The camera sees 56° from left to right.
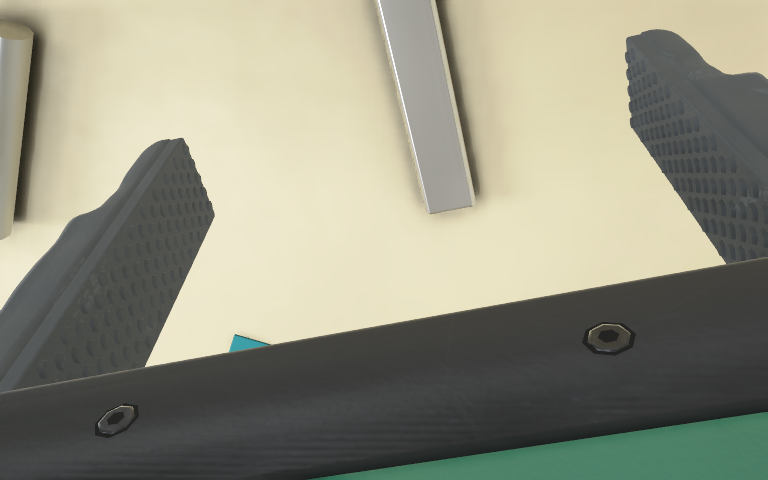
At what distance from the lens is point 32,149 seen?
39.2cm

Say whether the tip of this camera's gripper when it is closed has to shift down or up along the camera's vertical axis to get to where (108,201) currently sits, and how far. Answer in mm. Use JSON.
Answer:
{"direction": "down", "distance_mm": 19}

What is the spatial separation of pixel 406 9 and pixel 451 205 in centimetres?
10.7

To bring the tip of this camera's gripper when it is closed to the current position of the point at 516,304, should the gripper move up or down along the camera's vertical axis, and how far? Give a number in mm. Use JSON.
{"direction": "down", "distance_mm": 34}

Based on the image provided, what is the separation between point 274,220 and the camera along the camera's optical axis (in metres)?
0.412

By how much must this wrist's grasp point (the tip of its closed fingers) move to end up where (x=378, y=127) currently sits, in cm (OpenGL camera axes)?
(-0.8, 3.2, -19.7)

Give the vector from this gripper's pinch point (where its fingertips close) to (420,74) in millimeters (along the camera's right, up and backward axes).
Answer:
(13, 54, -170)

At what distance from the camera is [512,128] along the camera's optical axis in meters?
0.380

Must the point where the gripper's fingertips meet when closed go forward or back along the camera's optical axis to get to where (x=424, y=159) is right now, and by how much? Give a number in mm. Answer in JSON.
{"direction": "forward", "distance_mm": 193}

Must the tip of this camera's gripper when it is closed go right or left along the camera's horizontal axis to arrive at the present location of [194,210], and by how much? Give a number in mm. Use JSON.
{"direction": "left", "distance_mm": 53}

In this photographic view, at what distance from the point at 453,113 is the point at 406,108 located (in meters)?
0.024

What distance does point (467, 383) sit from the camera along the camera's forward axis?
67 millimetres

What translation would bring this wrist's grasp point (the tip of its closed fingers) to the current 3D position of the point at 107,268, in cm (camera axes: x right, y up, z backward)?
(-5.8, -3.3, 4.6)

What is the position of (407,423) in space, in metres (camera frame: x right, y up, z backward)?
(0.002, -0.016, -0.065)

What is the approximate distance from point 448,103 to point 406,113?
0.022 meters

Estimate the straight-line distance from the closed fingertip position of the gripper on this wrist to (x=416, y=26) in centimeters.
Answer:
17.5

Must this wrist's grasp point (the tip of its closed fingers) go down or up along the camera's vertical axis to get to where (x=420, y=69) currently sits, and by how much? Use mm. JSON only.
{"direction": "up", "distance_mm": 56}

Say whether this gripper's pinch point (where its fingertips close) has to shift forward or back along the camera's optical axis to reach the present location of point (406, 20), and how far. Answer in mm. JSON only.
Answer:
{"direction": "forward", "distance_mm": 157}

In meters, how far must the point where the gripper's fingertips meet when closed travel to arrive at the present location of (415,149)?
0.192

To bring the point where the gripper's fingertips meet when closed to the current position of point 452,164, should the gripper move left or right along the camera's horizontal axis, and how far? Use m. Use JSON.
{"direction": "right", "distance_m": 0.030}
